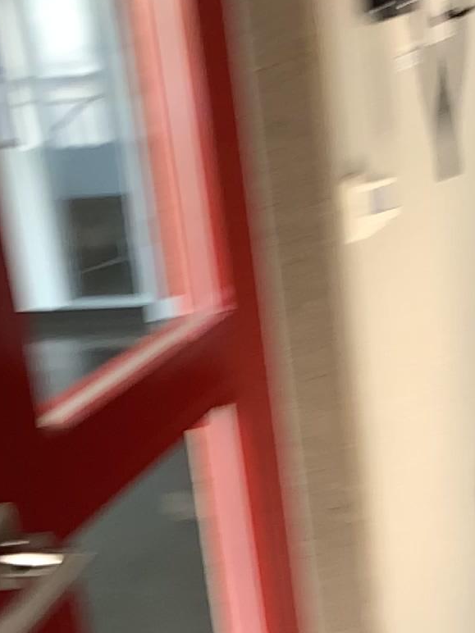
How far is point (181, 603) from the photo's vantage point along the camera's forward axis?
3.23m

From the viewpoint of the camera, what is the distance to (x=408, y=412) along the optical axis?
6.93 feet

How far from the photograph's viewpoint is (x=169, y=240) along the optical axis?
4.58 feet

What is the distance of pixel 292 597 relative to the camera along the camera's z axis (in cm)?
161

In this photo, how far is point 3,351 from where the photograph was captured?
1.02 m

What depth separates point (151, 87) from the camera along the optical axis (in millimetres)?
1371

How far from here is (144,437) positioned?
1269mm

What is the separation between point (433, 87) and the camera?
2.35m
